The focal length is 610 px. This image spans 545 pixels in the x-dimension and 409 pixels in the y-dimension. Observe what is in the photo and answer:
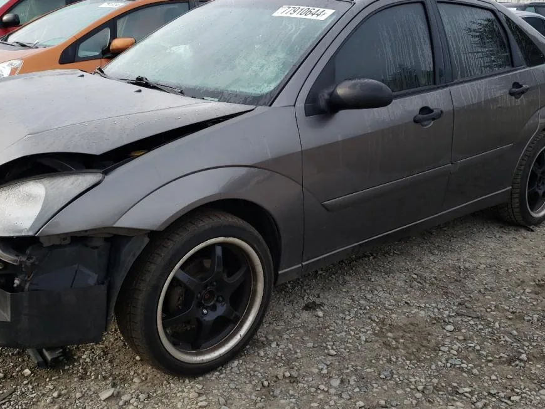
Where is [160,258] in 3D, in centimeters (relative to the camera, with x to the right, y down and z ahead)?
(-45, 21, 243)

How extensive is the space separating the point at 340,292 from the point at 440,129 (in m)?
1.11

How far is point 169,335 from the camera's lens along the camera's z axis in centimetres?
270

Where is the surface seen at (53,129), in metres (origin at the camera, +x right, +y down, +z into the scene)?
(-0.91, -0.31, 2.49)

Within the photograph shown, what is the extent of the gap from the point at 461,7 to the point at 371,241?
5.60ft

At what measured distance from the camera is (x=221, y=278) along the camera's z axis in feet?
9.00

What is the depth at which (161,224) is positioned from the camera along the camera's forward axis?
238 cm

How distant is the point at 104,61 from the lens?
6003mm

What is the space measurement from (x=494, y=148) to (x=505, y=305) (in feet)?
3.46

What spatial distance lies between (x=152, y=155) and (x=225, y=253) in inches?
24.1

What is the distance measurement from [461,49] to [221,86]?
1.67 meters

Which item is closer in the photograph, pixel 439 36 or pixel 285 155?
pixel 285 155

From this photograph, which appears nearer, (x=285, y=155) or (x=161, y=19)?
(x=285, y=155)

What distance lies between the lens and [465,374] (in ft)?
9.48

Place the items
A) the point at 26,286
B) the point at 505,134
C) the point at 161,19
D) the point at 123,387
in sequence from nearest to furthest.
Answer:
the point at 26,286 < the point at 123,387 < the point at 505,134 < the point at 161,19

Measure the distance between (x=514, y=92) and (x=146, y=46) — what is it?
8.00ft

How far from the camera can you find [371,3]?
10.9 ft

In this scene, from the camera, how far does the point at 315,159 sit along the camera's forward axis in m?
2.93

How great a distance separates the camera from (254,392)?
2690 millimetres

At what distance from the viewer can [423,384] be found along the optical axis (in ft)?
9.18

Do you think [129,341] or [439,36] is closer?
[129,341]

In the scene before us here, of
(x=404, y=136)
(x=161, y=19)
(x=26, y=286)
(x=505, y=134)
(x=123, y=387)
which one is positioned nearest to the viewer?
(x=26, y=286)

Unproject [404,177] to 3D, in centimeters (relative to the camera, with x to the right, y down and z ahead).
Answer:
(74, -15, 341)
